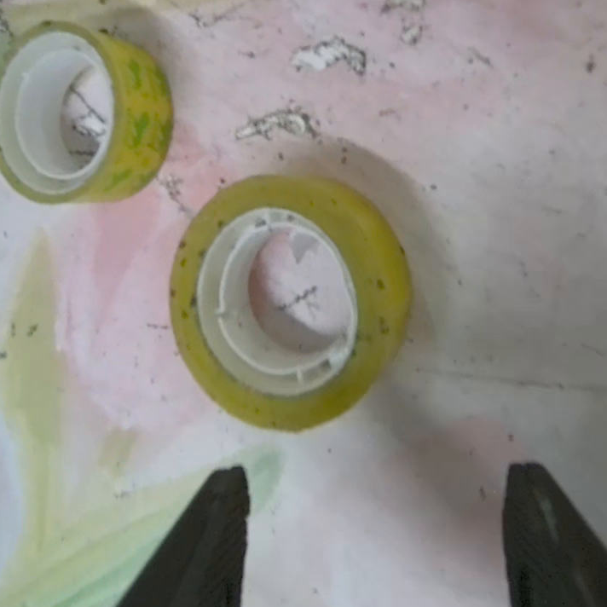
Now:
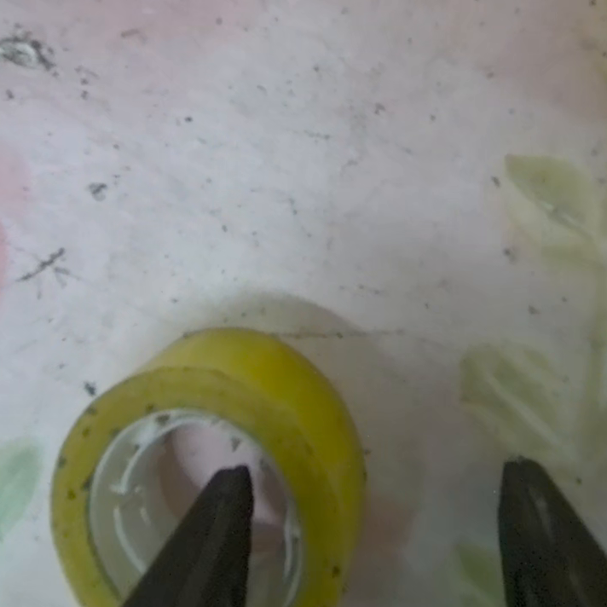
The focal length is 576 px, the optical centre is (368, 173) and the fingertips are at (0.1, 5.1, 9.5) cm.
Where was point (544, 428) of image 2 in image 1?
out of view
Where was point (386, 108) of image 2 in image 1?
out of view
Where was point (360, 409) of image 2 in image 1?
[578, 455]
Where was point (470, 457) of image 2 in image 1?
out of view
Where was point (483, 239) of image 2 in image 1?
out of view
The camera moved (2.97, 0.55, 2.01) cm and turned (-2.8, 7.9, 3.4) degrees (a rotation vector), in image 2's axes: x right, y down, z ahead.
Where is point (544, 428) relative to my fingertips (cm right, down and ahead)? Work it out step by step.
In image 1: out of view, so can't triangulate
Depth ≈ 9.7 cm
Right of the camera ≈ 3.0 cm
Down from the camera ≈ 4.0 cm
From the fingertips = (right, down, depth) − fingertips = (3.0, 4.0, 9.7) − (0.1, 5.1, 9.5) = (2.9, -1.1, 0.2) cm
Would closing now pinch that exact spot? maybe
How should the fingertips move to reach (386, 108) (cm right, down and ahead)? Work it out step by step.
In image 1: out of view, so can't triangulate
Depth ≈ 9.9 cm
Right of the camera = (x − centre x) × depth ÷ focal length = (386 − 368) × 9.9 ÷ 576 = 0.3 cm
Down from the camera = (y − centre y) × depth ÷ focal length = (108 − 173) × 9.9 ÷ 576 = -1.1 cm
From the fingertips = (right, down, depth) − fingertips = (0.3, -1.1, 9.9) − (0.1, 5.1, 9.5) = (0.2, -6.2, 0.4) cm
Would closing now pinch that exact spot? no
